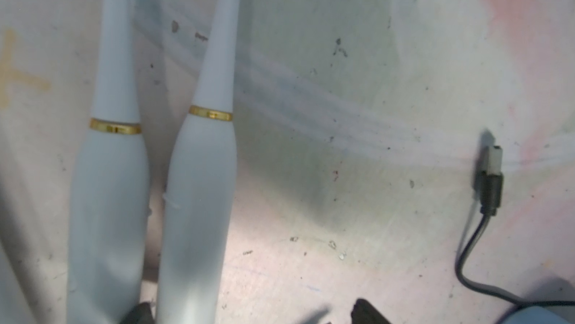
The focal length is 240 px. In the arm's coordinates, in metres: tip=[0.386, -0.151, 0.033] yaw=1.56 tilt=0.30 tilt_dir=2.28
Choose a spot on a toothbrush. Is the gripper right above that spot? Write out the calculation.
Toothbrush: pixel (198, 197)
Where the gripper would land: (243, 270)
Offset right in the image: about -0.017 m
Offset up in the image: about 0.043 m
Image right, in the arm's axes = (cos(yaw), sin(yaw)) = (cos(1.56), sin(1.56)) = (0.011, 1.000)
Image up, in the arm's axes = (-sin(yaw), cos(yaw)) = (-1.000, 0.011)
Move = offset right * image right + offset up * image up = -0.017 * (0.011, 1.000) + 0.043 * (-1.000, 0.011) = (-0.043, -0.017) m
Target = tip + move = (0.386, -0.151) + (-0.043, -0.017) = (0.343, -0.168) m
Distance to move = sqrt((-0.043)^2 + (-0.017)^2) = 0.046 m
Lined up (within 0.02 m)? 0.046 >= 0.02, so no
